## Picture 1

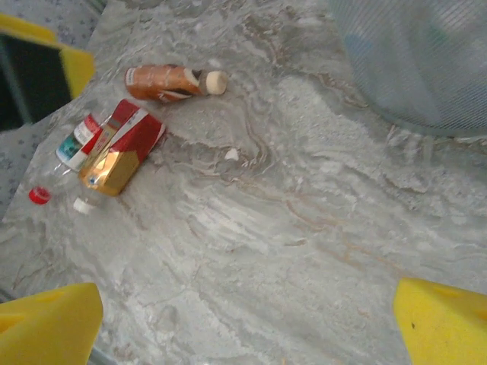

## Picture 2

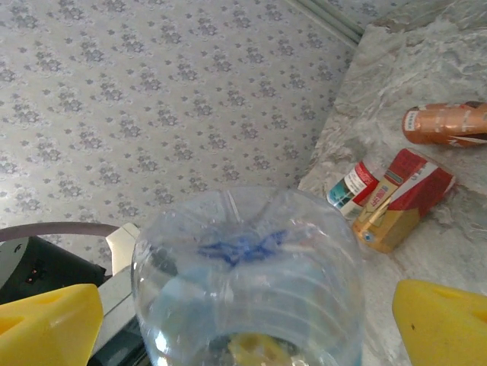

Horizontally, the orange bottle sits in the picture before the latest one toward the left.
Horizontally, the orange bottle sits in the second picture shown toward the right.
